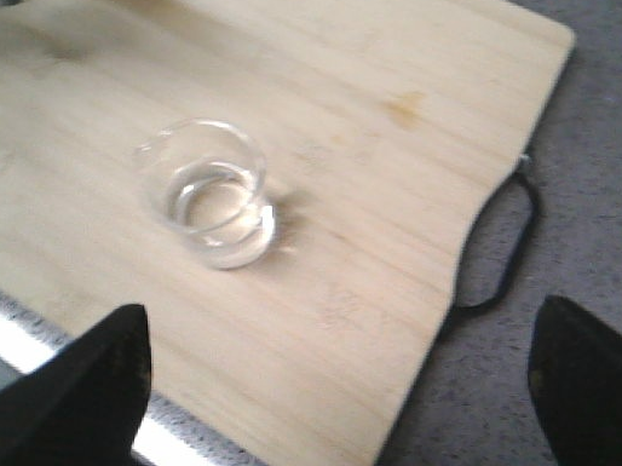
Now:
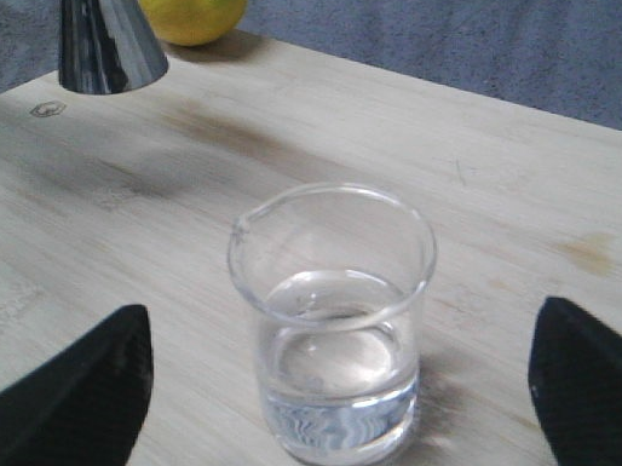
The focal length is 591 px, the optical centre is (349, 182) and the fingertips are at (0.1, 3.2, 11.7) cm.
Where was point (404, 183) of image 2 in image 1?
[276, 44]
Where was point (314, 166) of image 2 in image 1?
[199, 26]
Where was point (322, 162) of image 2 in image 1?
[206, 22]
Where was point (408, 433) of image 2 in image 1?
[269, 246]
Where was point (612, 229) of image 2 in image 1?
[426, 88]
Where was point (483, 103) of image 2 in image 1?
out of view
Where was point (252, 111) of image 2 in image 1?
out of view
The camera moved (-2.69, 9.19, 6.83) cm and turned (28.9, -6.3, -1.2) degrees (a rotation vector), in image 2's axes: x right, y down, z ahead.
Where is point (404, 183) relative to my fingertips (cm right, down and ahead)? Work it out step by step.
In image 1: (276, 44)
Lens distortion: small
With the camera's turn undone = (276, 44) rotated by (-28.9, 6.3, 1.2) degrees = (342, 348)
Parallax in y = 348 - 183 = 165 px
Pixels from centre = 348 - 182 = 166 px
Depth = (focal length * move down - pixels from centre * move ahead) / parallax = (591 * 9.19 - 166 * 6.83) / 165 = (5431.29 - 1133.78) / 165 = 4297.51 / 165 = 26.0 cm
Right of the camera = (x - centre x) * depth / focal length = (404 - 349) * 26.0 / 591 = 2.4 cm
Down from the camera = (y - centre y) * depth / focal length = (183 - 182) * 26.0 / 591 = 0.0 cm
Offset = (right, down, depth) - fingertips = (2.4, 0.0, 26.0) - (0.1, 3.2, 11.7) = (2.3, -3.2, 14.3) cm
Between the fingers? no
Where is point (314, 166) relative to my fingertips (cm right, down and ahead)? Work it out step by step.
In image 1: (199, 26)
Lens distortion: small
With the camera's turn undone = (199, 26) rotated by (-28.9, 6.3, 1.2) degrees = (268, 329)
Parallax in y = 329 - 166 = 163 px
Pixels from centre = 329 - 182 = 147 px
Depth = (focal length * move down - pixels from centre * move ahead) / parallax = (591 * 9.19 - 147 * 6.83) / 163 = (5431.29 - 1004.01) / 163 = 4427.28 / 163 = 27.2 cm
Right of the camera = (x - centre x) * depth / focal length = (314 - 349) * 27.2 / 591 = -1.6 cm
Down from the camera = (y - centre y) * depth / focal length = (166 - 182) * 27.2 / 591 = -0.7 cm
Offset = (right, down, depth) - fingertips = (-1.6, -0.7, 27.2) - (0.1, 3.2, 11.7) = (-1.7, -3.9, 15.5) cm
Between the fingers? no
